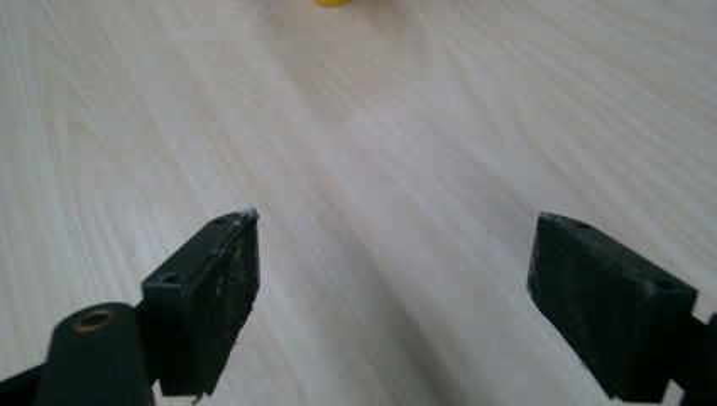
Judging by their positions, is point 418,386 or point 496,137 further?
point 496,137

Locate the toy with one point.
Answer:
(337, 2)

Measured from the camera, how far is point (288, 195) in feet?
0.56

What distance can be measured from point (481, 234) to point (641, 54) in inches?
5.04

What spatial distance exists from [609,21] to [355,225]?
0.17 metres

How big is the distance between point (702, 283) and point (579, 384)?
0.07 metres

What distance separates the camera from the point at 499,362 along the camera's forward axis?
139 mm

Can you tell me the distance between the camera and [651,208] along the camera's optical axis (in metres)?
0.15

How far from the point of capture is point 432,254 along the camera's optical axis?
15.5cm

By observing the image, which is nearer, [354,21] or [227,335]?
[227,335]

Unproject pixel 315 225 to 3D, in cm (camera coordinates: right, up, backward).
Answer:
(-1.9, -1.0, -16.4)

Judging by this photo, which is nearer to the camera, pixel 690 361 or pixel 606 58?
pixel 690 361

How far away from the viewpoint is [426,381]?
0.14 m

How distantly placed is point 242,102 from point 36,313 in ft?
0.43

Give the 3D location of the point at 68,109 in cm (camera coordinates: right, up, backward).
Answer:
(-15.7, 5.2, -19.8)

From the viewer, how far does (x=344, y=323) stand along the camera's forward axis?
0.485 ft

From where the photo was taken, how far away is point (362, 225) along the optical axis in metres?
0.16

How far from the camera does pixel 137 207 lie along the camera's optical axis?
0.568 feet
